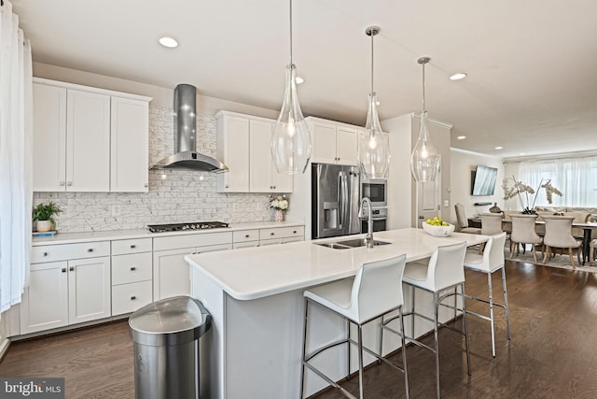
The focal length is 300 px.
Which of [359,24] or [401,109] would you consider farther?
[401,109]

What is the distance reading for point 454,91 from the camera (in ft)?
11.8

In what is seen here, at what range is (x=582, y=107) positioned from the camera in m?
4.30

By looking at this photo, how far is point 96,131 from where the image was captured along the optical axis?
9.73 ft

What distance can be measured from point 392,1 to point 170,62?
6.73 feet

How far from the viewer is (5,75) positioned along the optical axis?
1878mm

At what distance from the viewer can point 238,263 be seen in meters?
1.79

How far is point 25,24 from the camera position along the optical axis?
225cm

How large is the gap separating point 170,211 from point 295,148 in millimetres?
2309

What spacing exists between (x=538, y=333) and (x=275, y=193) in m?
3.38

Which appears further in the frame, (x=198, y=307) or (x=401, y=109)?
(x=401, y=109)

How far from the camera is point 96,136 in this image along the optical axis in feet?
9.73

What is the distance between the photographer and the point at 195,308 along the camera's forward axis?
5.43ft

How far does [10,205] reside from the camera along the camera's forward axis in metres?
2.05

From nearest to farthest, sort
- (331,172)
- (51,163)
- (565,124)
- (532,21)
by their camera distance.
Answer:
(532,21)
(51,163)
(331,172)
(565,124)

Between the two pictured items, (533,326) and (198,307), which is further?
(533,326)

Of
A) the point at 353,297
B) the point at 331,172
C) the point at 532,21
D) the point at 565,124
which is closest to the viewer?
the point at 353,297

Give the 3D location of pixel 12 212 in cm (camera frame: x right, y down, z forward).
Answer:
(-200, 9, 208)

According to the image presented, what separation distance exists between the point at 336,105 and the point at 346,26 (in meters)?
1.91

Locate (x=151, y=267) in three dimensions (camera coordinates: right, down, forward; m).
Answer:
(-1.49, 0.69, 3.01)

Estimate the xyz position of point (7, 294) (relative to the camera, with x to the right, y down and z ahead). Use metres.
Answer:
(-1.96, 0.64, 2.00)

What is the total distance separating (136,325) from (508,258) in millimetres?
6833

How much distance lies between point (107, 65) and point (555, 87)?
193 inches
